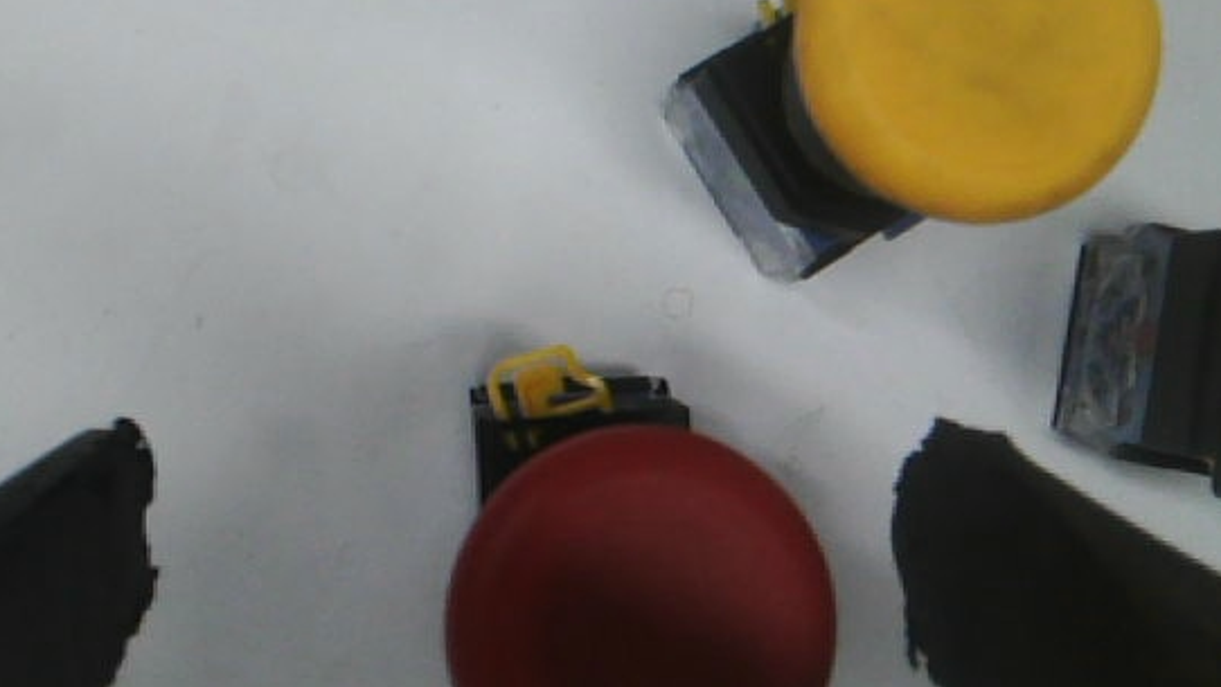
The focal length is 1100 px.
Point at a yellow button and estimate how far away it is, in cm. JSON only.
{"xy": [978, 41], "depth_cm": 11.4}
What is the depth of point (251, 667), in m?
0.18
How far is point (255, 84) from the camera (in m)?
0.18
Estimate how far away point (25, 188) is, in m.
0.18
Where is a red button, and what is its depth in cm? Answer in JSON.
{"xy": [645, 616], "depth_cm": 10.7}
